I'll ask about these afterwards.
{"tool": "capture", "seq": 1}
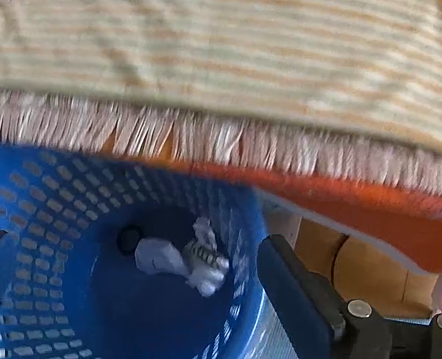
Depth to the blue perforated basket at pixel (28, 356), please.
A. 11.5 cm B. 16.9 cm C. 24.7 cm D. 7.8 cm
C
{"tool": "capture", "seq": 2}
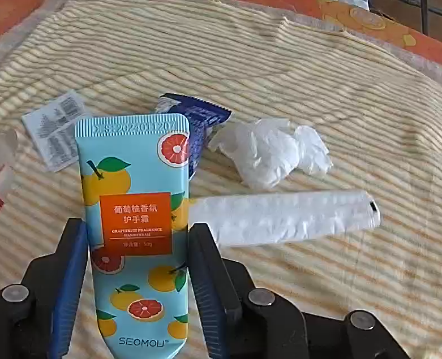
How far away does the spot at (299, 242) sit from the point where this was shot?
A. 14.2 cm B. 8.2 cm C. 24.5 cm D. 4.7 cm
C
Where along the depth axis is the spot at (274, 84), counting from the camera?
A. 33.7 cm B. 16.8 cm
A
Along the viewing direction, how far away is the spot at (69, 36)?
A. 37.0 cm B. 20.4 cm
A
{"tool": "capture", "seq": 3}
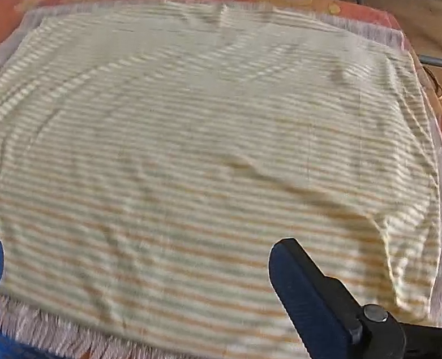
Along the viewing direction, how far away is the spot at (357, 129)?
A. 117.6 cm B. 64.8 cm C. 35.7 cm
C
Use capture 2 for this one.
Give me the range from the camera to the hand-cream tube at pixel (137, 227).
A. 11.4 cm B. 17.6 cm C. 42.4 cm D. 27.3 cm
A
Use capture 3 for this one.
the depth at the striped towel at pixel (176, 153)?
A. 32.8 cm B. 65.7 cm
A
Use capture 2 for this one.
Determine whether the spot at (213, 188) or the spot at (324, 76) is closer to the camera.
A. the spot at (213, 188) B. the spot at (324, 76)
A
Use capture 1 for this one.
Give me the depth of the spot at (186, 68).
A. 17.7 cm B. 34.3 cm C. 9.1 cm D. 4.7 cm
A
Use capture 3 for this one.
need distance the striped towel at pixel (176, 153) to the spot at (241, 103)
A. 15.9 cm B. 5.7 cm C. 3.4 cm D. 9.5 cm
D
